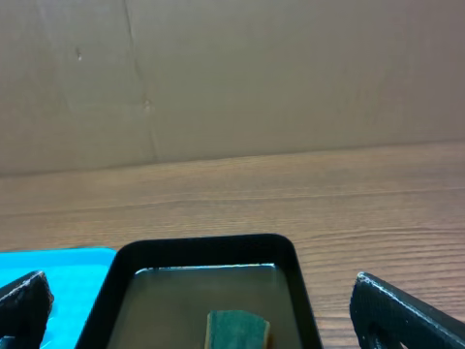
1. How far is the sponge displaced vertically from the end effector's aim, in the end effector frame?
down 14.4 cm
